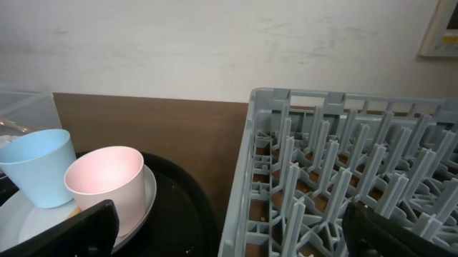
Input: If a spotlight crossed the photo starting at the left edge, would it light the pink cup at 104,177 before or after lighting the centre? Format: JSON
Output: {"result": "before"}
Input: Someone who gets it right says the light blue cup at 39,175 is on which side of the gripper in the camera view, left or right? Format: JSON
Output: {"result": "left"}
Input: Want the light blue cup at 39,175 closer to the image centre? Push it from which side, left or right? Format: JSON
Output: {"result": "left"}
